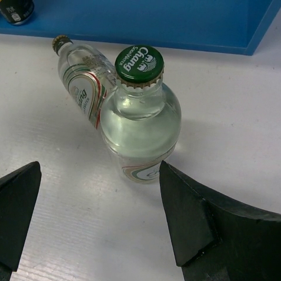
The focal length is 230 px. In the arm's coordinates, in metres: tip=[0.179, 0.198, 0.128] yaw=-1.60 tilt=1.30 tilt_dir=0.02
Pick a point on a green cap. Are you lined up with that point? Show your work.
Green cap: pixel (139, 64)
Where the gripper would land, going straight down: (121, 201)
Error right in the picture ~ 0.030 m
Error up in the picture ~ 0.046 m
Picture right, in the arm's axes = (cos(yaw), sin(yaw)) = (cos(-1.60), sin(-1.60)) = (-0.029, -1.000)
Picture up, in the arm's axes = (-sin(yaw), cos(yaw)) = (1.000, -0.029)
Move = error right * picture right + error up * picture up = 0.030 * (-0.029, -1.000) + 0.046 * (1.000, -0.029) = (0.045, -0.031) m
Goal = tip + move = (0.179, 0.198) + (0.045, -0.031) = (0.224, 0.167) m
Distance to move = sqrt(0.045**2 + (-0.031)**2) = 0.055 m
Lined up (within 0.02 m)? 0.055 >= 0.02, so no
